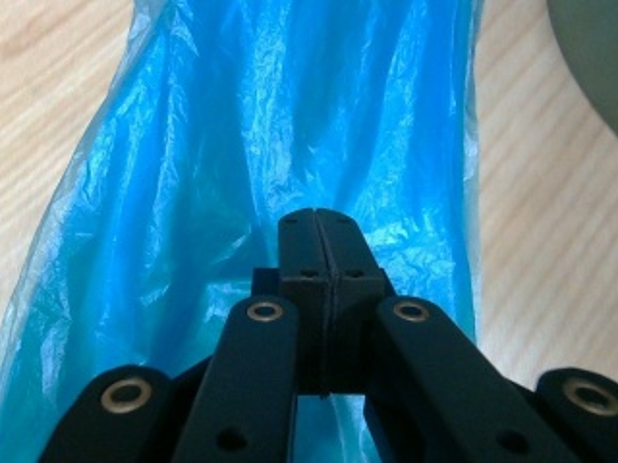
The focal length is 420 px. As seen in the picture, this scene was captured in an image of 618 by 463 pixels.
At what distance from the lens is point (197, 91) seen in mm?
122

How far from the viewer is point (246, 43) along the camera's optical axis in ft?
0.418

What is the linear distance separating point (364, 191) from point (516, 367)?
0.060m

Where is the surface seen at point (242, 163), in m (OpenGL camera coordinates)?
(-0.019, 0.020, -0.119)

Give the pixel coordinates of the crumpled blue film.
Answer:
(252, 145)

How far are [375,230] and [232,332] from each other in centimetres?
5.2

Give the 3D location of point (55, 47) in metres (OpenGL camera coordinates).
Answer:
(-0.079, 0.057, -0.124)

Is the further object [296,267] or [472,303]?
[472,303]

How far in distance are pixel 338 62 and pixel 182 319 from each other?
0.089m

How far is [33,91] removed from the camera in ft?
0.391

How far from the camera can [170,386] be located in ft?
0.192

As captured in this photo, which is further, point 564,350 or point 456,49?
point 456,49

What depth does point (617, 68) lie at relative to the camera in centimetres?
12.6

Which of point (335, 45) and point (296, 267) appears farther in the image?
point (335, 45)

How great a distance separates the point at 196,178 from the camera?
0.116m

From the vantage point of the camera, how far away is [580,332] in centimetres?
11.4

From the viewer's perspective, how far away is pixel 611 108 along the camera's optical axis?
130 mm

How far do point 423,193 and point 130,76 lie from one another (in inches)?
3.68
